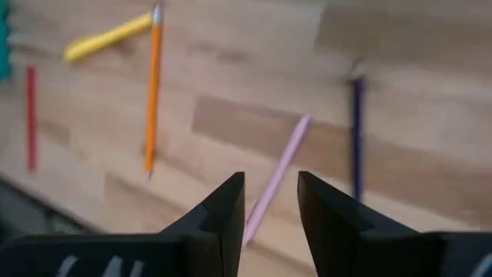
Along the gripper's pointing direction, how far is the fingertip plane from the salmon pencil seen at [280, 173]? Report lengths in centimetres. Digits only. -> 10.7
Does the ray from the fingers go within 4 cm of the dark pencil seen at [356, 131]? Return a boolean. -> false
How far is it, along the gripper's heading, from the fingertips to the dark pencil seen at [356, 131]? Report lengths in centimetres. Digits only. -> 9.3
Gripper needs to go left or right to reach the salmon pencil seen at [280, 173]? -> right
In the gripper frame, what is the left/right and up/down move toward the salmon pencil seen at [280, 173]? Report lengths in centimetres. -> 1.6 to the right / 5.4 down
